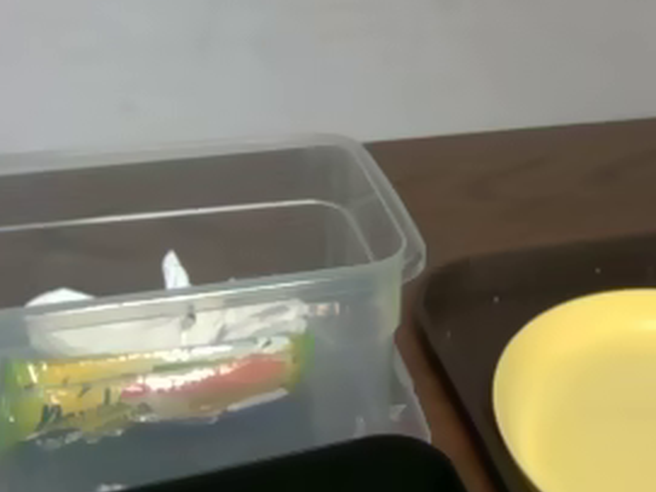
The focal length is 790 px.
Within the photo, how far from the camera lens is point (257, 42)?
57.5cm

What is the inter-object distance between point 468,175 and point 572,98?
0.14 metres

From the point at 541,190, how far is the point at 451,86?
4.81 inches

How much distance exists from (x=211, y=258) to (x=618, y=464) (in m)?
0.21

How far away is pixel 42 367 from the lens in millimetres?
261

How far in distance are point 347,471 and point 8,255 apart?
0.19m

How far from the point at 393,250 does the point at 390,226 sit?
11 millimetres

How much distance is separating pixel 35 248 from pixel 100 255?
0.03m

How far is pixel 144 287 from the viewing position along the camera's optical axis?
0.39 metres

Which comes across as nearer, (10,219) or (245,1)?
(10,219)

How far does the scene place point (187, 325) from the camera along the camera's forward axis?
0.865 feet

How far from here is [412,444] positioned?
0.915 feet

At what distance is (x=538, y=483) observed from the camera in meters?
0.29

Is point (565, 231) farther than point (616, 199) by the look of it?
No

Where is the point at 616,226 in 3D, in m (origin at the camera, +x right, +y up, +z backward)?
(0.191, 0.013, -0.503)

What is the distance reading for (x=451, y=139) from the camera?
633mm

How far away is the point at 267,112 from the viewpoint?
0.60 m

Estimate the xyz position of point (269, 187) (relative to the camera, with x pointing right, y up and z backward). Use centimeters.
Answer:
(-2.6, 2.7, -37.7)

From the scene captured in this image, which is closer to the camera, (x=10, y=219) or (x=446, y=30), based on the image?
(x=10, y=219)

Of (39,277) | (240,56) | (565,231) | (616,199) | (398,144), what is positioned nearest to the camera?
(39,277)

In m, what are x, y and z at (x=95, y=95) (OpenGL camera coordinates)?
(-0.157, 0.102, -0.571)

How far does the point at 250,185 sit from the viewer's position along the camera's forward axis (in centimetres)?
37.7

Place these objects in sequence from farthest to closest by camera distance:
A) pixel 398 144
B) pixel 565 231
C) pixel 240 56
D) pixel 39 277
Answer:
pixel 398 144 > pixel 240 56 > pixel 565 231 > pixel 39 277
